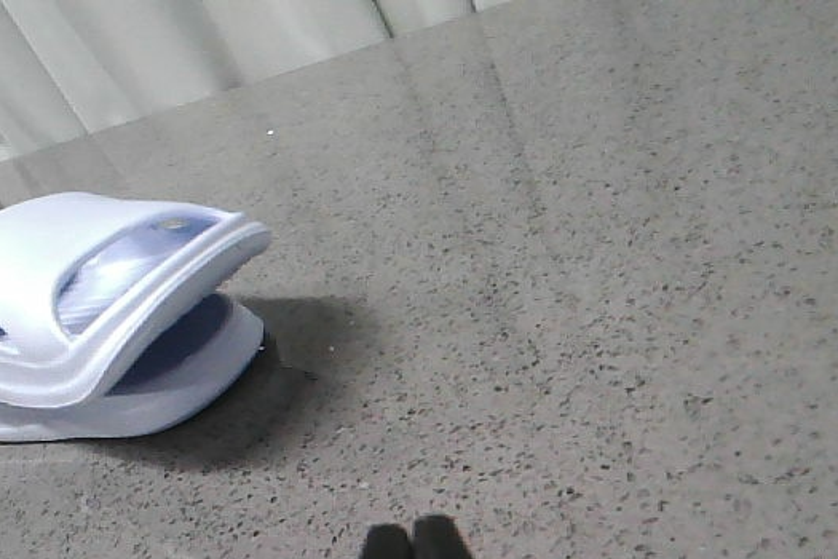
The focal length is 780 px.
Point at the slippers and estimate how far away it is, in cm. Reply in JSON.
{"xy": [88, 328], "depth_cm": 25.3}
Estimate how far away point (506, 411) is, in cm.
25.4
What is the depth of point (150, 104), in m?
0.776
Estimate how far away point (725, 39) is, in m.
0.386
